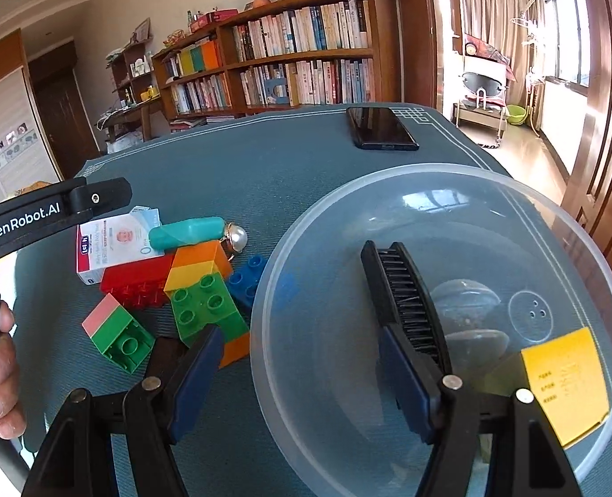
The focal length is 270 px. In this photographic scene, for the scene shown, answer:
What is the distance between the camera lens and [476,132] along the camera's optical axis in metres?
2.491

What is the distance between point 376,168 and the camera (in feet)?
0.866

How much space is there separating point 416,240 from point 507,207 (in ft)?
0.272

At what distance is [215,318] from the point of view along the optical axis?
11.9cm

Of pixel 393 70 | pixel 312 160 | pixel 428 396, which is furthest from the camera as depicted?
pixel 393 70

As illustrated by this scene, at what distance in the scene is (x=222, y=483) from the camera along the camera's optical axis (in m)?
0.090

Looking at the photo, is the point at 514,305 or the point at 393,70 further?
the point at 393,70

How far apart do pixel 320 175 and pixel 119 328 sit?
0.219 m

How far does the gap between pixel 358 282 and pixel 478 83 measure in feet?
9.517

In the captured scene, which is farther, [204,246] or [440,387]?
[204,246]

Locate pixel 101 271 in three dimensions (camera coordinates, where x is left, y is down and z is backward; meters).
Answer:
(0.154, 0.016, -0.164)

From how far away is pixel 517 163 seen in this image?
1940mm

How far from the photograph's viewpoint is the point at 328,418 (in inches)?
4.39

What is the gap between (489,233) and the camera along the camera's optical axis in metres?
0.175

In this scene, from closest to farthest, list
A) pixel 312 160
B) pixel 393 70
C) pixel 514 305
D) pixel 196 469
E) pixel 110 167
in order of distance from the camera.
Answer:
pixel 196 469, pixel 514 305, pixel 312 160, pixel 110 167, pixel 393 70

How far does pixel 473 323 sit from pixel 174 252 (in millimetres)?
194

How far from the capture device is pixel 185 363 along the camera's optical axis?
0.080 metres

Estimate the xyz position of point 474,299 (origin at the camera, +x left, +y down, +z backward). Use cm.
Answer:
(-10.2, 3.0, -14.1)

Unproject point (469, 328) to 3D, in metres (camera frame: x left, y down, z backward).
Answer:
(-0.092, 0.044, -0.129)

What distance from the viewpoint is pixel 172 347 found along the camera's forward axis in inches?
5.13

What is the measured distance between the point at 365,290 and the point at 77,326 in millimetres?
231

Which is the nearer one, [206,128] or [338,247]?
[338,247]

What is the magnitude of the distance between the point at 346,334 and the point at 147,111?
2128 millimetres
